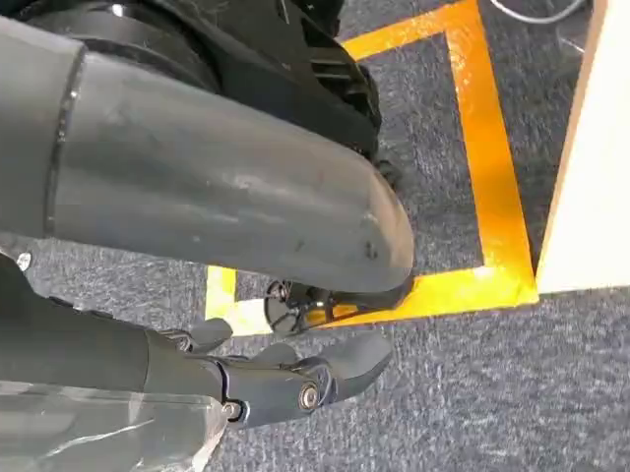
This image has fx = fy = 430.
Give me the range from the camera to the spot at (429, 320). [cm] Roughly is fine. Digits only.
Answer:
59
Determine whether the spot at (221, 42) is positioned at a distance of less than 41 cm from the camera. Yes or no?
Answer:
yes
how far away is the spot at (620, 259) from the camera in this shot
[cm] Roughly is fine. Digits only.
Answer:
46
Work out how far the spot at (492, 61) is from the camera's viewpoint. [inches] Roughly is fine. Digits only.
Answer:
28
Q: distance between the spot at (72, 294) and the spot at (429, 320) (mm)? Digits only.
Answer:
677
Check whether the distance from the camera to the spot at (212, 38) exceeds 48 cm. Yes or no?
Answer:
no
